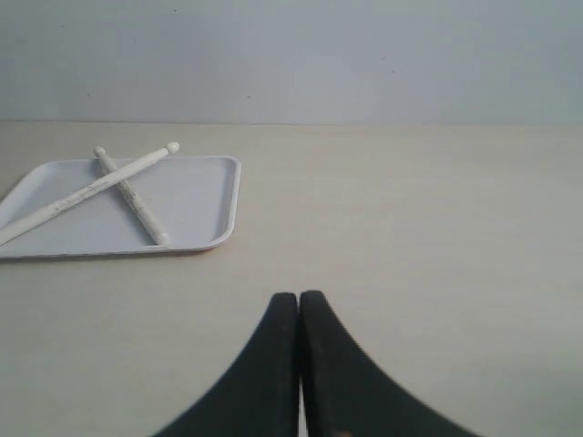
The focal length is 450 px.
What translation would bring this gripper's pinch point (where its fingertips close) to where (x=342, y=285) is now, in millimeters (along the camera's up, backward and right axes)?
(-41, -278, 45)

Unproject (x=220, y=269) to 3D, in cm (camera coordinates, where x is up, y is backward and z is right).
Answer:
(-6.4, -41.8, -6.4)

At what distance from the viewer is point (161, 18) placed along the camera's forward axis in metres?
0.63

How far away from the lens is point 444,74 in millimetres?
641

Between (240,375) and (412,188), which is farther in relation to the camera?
(412,188)

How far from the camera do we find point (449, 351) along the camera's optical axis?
0.34m

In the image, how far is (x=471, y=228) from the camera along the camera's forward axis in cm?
46.6

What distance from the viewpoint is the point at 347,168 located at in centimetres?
58.0

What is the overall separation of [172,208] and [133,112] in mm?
287

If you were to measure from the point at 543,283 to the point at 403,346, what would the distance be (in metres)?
0.15

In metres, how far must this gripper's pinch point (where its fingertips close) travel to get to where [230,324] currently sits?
0.26

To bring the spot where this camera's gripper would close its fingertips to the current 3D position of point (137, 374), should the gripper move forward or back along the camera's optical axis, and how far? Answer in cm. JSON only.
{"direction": "forward", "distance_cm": 20.5}

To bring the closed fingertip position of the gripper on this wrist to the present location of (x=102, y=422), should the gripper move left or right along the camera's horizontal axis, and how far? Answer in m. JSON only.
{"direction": "left", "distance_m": 0.124}

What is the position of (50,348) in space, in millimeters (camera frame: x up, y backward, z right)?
(-113, -347, -183)

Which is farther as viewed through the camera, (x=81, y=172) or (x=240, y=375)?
(x=81, y=172)

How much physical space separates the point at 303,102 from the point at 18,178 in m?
0.40

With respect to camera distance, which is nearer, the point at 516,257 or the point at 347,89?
the point at 516,257

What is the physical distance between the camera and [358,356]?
0.08m

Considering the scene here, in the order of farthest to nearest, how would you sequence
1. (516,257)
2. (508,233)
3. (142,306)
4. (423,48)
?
(423,48)
(508,233)
(516,257)
(142,306)

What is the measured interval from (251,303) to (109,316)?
0.12 m

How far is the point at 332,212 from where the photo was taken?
496 mm

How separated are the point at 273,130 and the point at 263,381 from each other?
0.63 m

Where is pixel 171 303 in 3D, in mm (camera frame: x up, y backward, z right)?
(-88, -383, -100)

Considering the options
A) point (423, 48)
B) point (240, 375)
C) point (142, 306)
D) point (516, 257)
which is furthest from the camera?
point (423, 48)

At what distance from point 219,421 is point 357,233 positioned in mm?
406

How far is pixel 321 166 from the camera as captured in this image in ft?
1.93

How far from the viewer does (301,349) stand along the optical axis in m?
0.10
